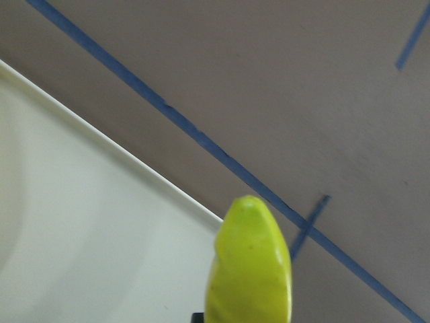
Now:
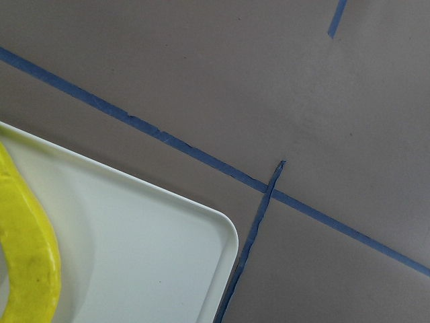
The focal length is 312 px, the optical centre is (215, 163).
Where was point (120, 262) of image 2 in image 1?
[79, 244]
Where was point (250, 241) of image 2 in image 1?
hidden
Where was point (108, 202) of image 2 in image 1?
[81, 170]
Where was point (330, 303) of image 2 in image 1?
out of view
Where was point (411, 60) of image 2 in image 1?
out of view
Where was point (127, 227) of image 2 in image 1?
[97, 204]
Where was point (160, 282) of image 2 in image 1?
[121, 278]
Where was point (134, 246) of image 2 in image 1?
[99, 229]
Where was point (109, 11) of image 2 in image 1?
out of view
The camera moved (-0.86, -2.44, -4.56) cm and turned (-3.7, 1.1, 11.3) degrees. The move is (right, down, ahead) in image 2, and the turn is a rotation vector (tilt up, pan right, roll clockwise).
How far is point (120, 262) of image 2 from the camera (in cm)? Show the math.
Match in image 1: (79, 244)
Lens distortion: small
With the camera's turn undone = (79, 244) rotated by (3.7, -1.1, -11.3) degrees = (91, 249)
Parallax in x = 91 - 120 = -29 px
Pixels from centre = 91 - 215 = -124 px
Depth = (focal length * move right - pixels from centre * move ahead) / parallax = (312 * (-0.86) - (-124) * (-4.56)) / (-29) = (-268.32 - 565.44) / (-29) = -833.76 / (-29) = 28.8 cm
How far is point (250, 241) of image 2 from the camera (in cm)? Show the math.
Match in image 1: hidden, so can't triangulate
Estimated depth: about 33.1 cm
